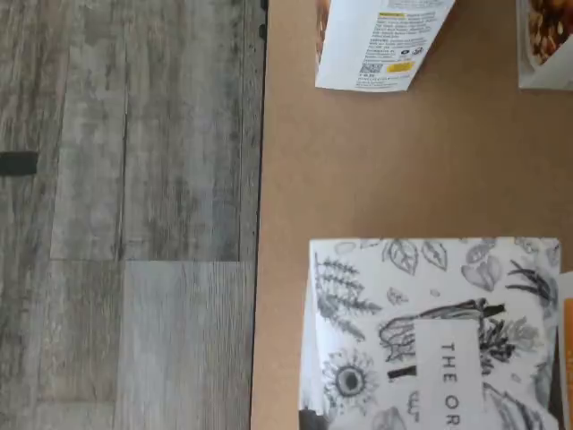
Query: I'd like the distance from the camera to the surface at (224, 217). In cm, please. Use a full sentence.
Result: From the lens, the surface at (224, 217) is about 39.8 cm away.
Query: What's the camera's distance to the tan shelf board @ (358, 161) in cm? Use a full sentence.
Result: Along the camera's viewing axis, the tan shelf board @ (358, 161) is 33.1 cm out.
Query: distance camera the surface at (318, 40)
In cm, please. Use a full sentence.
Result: The range from the camera to the surface at (318, 40) is 30.4 cm.
